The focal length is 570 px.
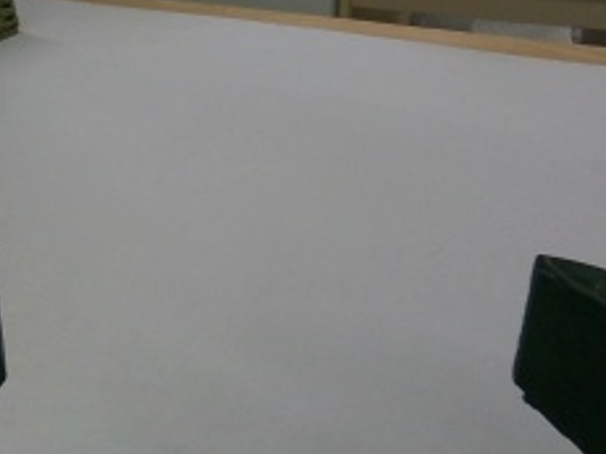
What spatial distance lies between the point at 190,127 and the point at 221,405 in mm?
187

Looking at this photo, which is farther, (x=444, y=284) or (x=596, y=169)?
(x=596, y=169)

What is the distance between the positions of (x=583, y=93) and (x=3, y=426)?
337 mm

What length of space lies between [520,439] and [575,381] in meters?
0.090

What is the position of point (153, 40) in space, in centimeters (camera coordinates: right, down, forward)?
(-11.7, -14.6, 43.6)

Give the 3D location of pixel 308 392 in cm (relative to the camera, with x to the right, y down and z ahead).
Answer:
(0.1, 5.1, 17.6)

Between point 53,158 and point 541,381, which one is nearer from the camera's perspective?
point 541,381

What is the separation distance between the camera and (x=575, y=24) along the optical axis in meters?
1.351

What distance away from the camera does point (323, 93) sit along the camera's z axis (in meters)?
0.351

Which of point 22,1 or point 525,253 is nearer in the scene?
point 525,253

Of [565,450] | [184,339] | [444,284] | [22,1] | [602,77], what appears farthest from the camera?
[22,1]

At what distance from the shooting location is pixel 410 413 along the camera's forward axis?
0.172 meters

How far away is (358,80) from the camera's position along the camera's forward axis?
14.45 inches

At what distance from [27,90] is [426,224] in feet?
0.907

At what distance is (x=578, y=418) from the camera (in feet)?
0.288

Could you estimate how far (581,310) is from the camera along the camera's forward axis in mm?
86

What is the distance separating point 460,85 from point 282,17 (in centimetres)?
24.3

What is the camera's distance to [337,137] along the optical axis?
0.307 meters

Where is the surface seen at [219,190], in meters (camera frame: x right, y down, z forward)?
(-0.040, -0.017, 0.266)

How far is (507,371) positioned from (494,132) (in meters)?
0.159

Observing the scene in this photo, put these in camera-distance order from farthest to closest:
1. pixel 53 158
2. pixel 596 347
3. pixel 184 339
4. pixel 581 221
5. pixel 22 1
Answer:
pixel 22 1 → pixel 53 158 → pixel 581 221 → pixel 184 339 → pixel 596 347

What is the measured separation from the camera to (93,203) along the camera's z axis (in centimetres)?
25.5

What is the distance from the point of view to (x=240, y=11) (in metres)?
0.555
